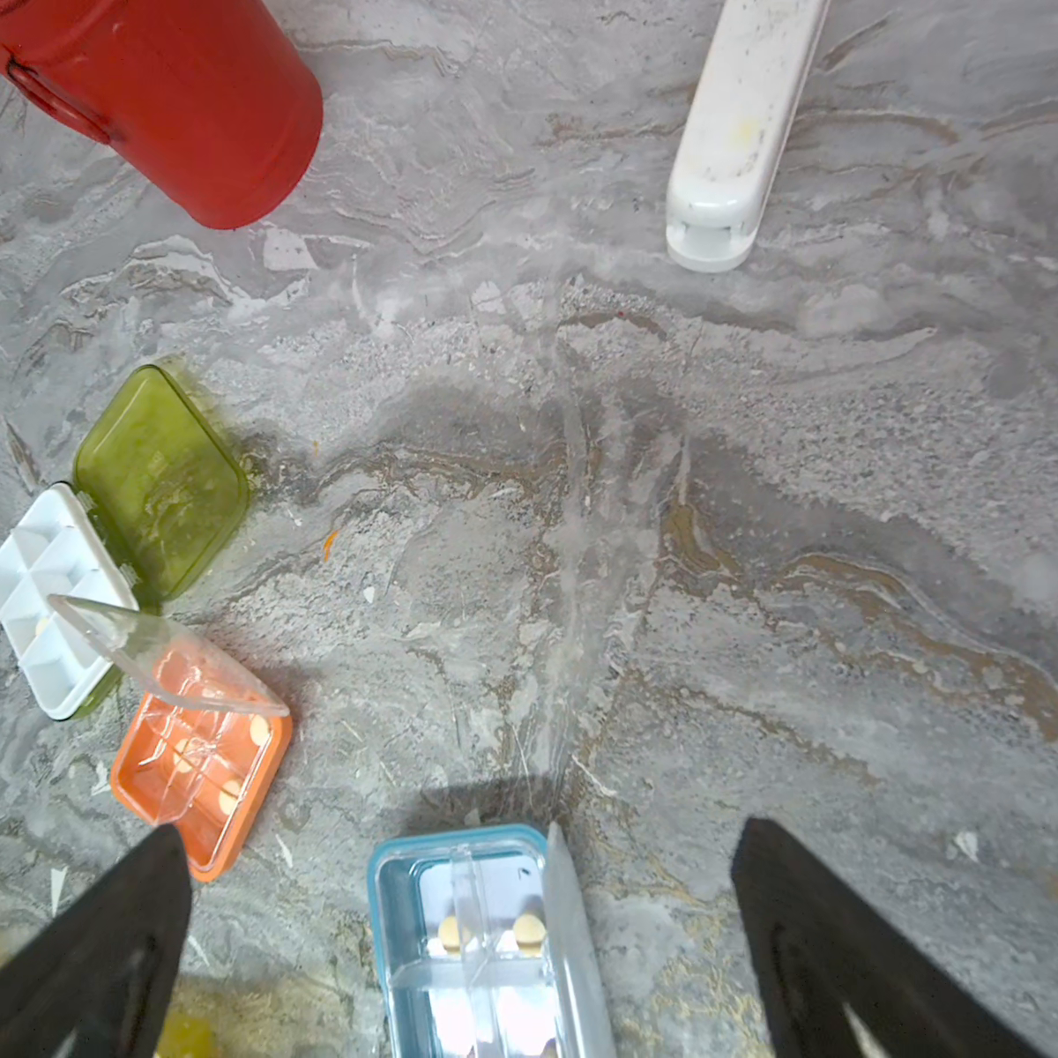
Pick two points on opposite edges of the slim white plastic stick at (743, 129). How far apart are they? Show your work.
True span: about 3.0 cm
Edges: (689, 113), (783, 142)
Span in the image = sqrt((783 - 689)^2 + (142 - 113)^2) = 98 px
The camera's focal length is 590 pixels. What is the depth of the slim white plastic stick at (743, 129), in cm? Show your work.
Depth = focal length * true span / span in the image = 590 * 3.0 / 98 = 18.1 cm
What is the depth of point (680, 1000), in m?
0.182
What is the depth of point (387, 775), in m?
0.227
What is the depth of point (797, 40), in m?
0.180
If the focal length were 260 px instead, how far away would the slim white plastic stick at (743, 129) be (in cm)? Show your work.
Depth = focal length * true span / span in the image = 260 * 3.0 / 98 = 8.0 cm
